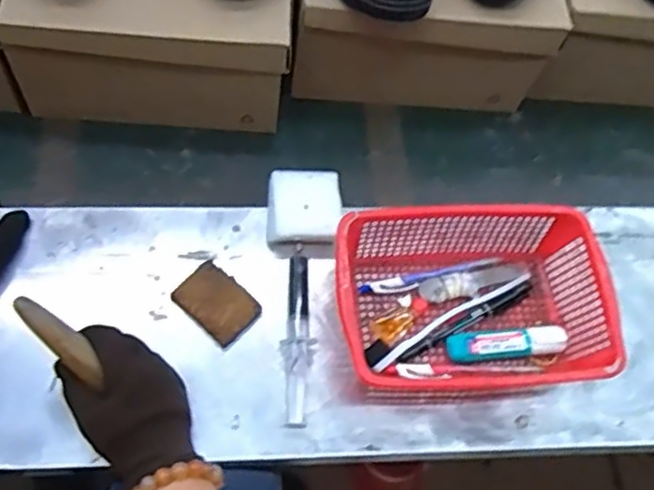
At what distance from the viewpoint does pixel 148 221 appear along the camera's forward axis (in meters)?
0.605

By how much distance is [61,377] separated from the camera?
0.491m

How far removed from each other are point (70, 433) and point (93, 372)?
67 millimetres

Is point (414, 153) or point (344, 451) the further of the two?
point (414, 153)

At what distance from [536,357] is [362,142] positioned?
27.8 cm

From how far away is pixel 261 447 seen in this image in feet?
1.740

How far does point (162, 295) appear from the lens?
0.576m

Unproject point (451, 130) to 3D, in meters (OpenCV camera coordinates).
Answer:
(0.136, -0.125, 0.730)

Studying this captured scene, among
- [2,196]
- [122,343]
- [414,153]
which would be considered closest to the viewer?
[122,343]

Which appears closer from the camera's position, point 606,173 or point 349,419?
point 349,419

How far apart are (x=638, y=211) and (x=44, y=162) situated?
59.3cm

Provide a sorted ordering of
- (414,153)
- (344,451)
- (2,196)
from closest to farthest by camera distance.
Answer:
(344,451) < (2,196) < (414,153)

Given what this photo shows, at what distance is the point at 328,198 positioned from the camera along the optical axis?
0.601 meters

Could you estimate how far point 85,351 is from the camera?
47.9 centimetres

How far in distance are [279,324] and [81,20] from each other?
1.038 ft

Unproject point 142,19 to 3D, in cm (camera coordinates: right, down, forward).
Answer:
(-16.4, -20.0, 57.8)

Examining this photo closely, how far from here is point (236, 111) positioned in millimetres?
662

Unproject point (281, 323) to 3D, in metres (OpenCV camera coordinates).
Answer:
(-0.040, 0.068, 0.572)

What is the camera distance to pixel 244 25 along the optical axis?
0.581 metres

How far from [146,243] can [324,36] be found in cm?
26.1

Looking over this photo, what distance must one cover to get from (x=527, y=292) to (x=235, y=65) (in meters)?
0.336

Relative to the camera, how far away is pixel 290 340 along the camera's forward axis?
55.8 cm

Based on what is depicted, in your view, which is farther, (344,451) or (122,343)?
(344,451)
